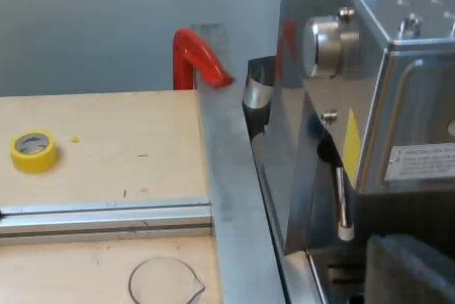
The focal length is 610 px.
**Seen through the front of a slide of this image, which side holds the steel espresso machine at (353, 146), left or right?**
Right.

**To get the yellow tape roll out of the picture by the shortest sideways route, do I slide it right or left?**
Left.

